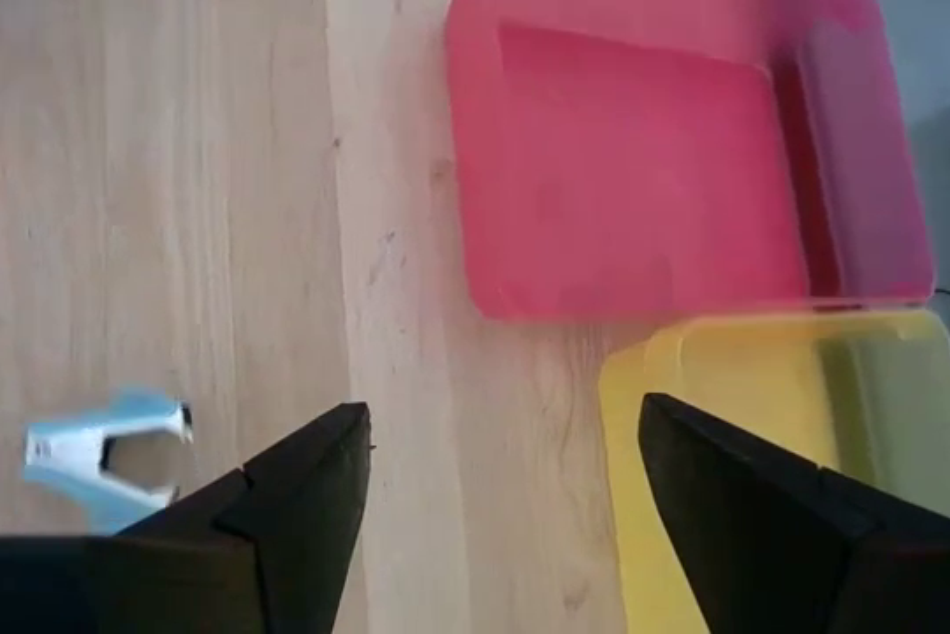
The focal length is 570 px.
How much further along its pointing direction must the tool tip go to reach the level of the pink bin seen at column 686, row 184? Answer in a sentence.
For the fingertips to be even with the pink bin seen at column 686, row 184, the arm must advance 0.252m.
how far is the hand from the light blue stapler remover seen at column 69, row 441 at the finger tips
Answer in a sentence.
The Euclidean distance from the gripper fingertips to the light blue stapler remover seen at column 69, row 441 is 0.169m.
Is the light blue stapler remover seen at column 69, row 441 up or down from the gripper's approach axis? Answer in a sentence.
In the gripper frame, the vertical direction toward the light blue stapler remover seen at column 69, row 441 is down.
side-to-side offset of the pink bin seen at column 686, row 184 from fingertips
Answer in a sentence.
The left/right gap between the gripper fingers and the pink bin seen at column 686, row 184 measures 0.132m right.
